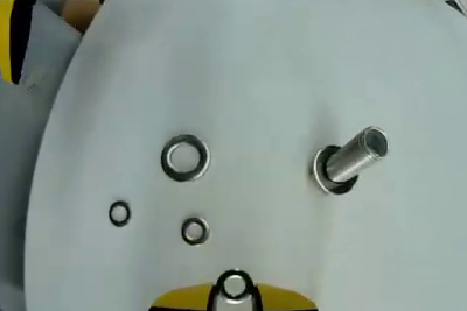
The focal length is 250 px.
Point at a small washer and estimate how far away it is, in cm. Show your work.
Position in the image: (181, 140)
Opposite edges: (161, 157), (209, 157)
Apparent size = 209 - 161 = 48 px
Physical size ≈ 3.5 cm
Distance = focal length × physical size / apparent size = 250 × 3.5 / 48 = 18.2 cm
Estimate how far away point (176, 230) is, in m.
0.163
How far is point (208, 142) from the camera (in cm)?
17.8
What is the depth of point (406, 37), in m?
0.217
